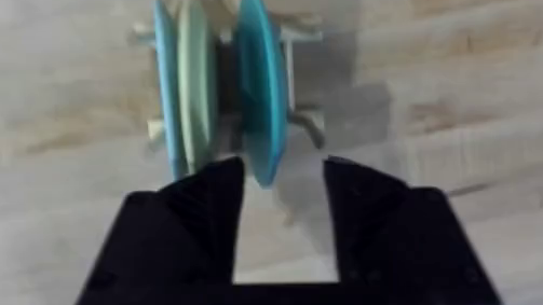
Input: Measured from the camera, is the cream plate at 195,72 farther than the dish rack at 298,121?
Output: nope
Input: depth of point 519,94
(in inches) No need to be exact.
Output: 12in
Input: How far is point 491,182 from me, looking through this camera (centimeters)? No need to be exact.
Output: 33cm
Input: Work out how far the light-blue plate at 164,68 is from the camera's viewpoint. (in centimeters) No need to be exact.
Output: 20cm
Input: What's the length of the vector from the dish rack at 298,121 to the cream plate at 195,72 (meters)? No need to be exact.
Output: 0.11m
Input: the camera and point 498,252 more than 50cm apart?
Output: nope
